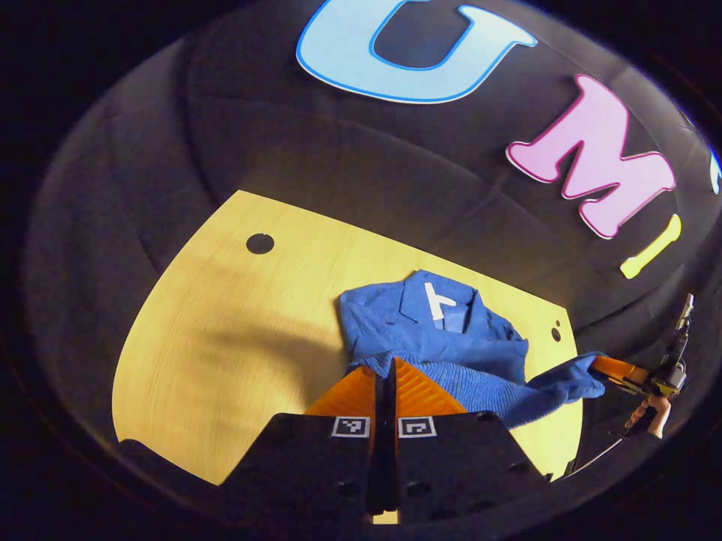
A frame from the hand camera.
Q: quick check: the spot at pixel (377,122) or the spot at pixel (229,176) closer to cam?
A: spot at pixel (377,122)
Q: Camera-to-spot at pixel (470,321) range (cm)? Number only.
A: 45.0
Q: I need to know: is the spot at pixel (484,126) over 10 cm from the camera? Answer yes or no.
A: Yes.
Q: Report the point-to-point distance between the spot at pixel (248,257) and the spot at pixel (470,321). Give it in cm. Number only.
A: 47.0
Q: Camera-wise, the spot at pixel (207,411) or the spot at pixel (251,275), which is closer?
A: spot at pixel (207,411)
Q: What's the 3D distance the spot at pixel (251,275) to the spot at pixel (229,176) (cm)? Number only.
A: 29.7
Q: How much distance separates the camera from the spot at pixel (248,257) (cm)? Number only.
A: 43.6
